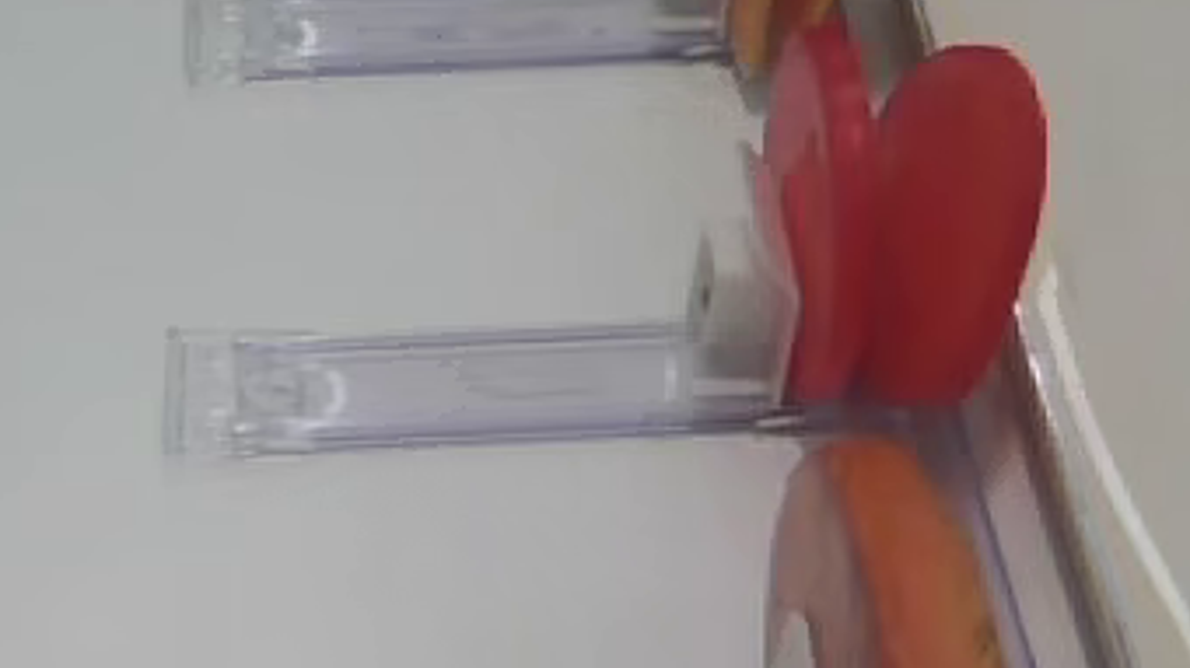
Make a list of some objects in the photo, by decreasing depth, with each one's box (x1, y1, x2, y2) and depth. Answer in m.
- red toy tomato slice: [854, 45, 1046, 406]; 0.358 m
- red toy tomato slice: [763, 21, 875, 406]; 0.356 m

